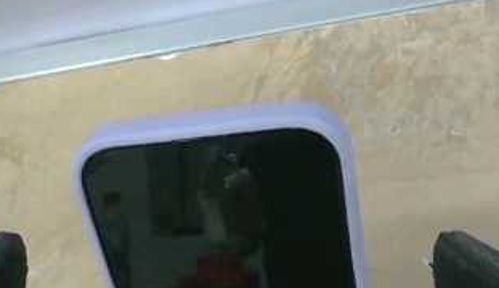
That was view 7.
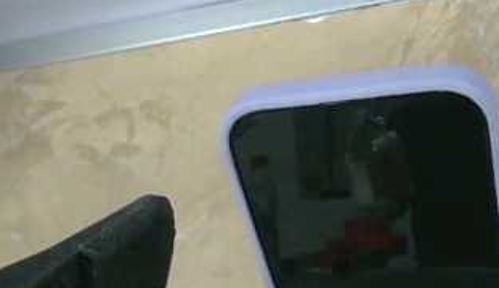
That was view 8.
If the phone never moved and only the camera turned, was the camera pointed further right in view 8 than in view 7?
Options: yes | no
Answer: no
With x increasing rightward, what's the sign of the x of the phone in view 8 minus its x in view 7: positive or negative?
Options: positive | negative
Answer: positive
